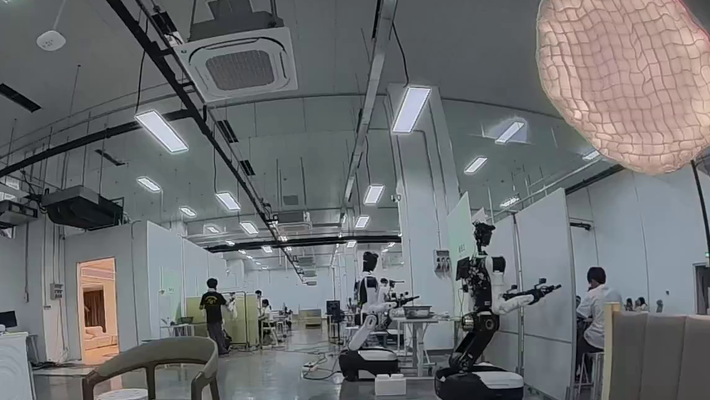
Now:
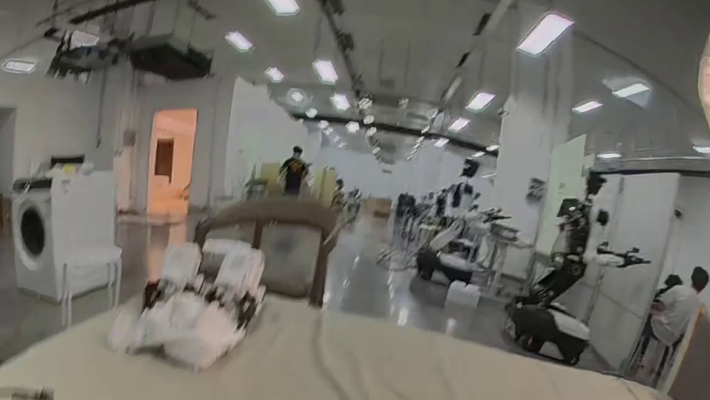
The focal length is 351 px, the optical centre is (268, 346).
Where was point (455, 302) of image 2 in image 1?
[383, 395]
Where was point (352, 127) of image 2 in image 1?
[268, 248]
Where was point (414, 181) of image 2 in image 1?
[338, 287]
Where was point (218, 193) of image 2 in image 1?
[145, 336]
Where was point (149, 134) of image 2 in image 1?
[74, 285]
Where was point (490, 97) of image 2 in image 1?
[381, 187]
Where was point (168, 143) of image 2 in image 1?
[98, 292]
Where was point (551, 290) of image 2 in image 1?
[469, 353]
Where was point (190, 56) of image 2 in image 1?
[102, 206]
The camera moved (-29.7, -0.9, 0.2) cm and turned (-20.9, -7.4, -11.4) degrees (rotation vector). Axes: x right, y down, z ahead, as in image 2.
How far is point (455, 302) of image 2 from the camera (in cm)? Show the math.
Match in image 1: (383, 395)
Lens distortion: too large to triangulate
Depth by eye ~ 319.9 cm
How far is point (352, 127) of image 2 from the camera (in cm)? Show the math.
Match in image 1: (268, 248)
Lens distortion: too large to triangulate
Depth by eye ~ 629.5 cm
